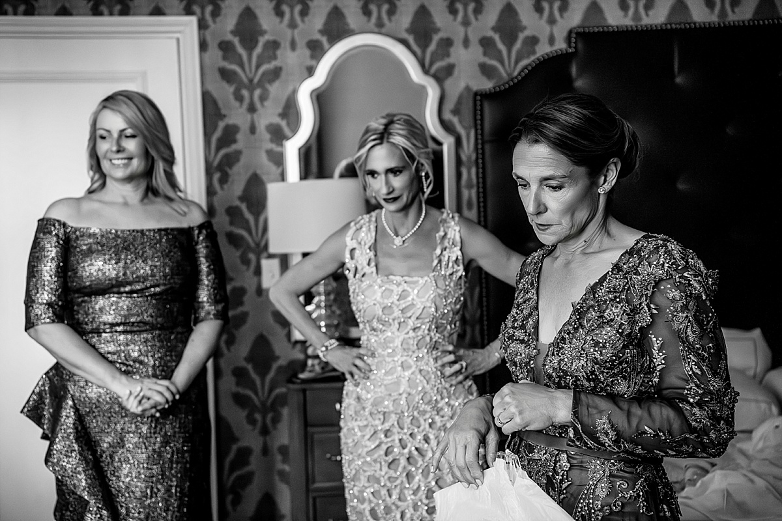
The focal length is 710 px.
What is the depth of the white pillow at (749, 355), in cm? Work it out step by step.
Edge pixels: (759, 327), (759, 382)
Actual span ~ 23.5 cm
Apparent span = 382 - 327 = 55 px
Distance = focal length * actual span / apparent span = 710 * 23.5 / 55 = 303.4 cm
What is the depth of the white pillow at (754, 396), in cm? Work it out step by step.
Edge pixels: (738, 370), (738, 432)
Actual span ~ 25.4 cm
Apparent span = 432 - 370 = 62 px
Distance = focal length * actual span / apparent span = 710 * 25.4 / 62 = 290.9 cm
